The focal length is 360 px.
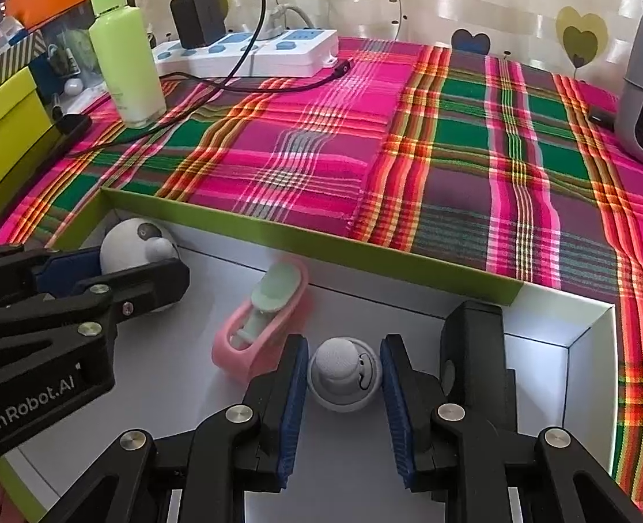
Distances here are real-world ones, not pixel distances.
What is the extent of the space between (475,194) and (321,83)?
17.0 centimetres

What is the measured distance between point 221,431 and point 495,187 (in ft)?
0.581

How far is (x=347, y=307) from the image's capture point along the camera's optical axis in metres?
0.142

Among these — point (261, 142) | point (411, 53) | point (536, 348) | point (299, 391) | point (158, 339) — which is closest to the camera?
point (299, 391)

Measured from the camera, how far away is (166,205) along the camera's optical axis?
14.7cm

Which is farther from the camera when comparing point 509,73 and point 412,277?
point 509,73

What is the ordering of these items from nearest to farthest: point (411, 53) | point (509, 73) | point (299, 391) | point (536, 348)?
point (299, 391) → point (536, 348) → point (509, 73) → point (411, 53)

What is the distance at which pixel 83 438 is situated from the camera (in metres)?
0.116

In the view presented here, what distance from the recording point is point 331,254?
0.129m

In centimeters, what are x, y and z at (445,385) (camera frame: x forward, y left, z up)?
(10.4, -3.9, -4.0)

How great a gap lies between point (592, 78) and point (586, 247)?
0.962 feet

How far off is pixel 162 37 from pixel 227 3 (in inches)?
4.71

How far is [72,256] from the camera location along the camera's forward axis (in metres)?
0.124

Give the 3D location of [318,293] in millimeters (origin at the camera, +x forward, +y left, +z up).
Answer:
(147, 1, -13)

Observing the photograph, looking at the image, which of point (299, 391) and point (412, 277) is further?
point (412, 277)

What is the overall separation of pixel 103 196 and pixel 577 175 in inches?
11.15

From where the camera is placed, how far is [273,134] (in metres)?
0.225

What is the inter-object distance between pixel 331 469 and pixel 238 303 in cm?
7.8

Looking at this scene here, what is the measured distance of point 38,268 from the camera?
0.372 ft

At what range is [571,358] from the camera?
0.363 feet

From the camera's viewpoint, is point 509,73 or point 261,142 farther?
point 509,73

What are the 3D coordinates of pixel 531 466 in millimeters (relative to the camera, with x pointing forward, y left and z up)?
(59, -46, -46)

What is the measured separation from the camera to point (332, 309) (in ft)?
0.467
